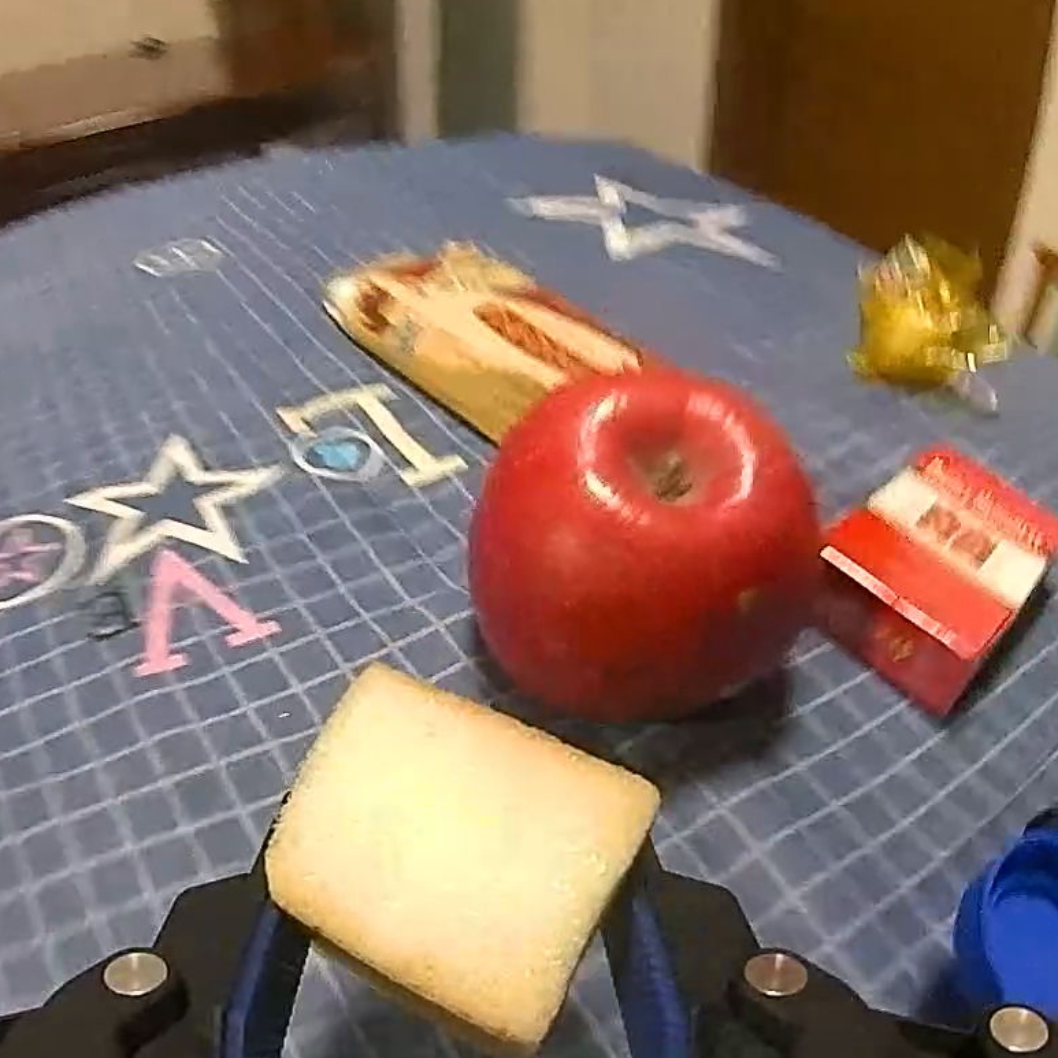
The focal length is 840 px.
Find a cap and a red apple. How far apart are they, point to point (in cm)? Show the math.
Cap: at (1046, 930), depth ~ 11.9 cm
Red apple: at (643, 522), depth ~ 14.8 cm
Difference in the image plane ~ 10.7 cm
Depth difference = 14.8 - 11.9 = 2.9 cm
Distance = sqrt(difference in the image plane**2 + depth difference**2) = sqrt(10.7**2 + 2.9**2) = 11.1 cm
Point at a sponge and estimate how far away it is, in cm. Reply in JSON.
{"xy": [453, 849], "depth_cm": 8.5}
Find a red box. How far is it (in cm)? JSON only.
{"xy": [932, 571], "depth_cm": 18.8}
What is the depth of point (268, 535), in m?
0.224
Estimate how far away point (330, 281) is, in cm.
35.2
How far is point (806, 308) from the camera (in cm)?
35.0
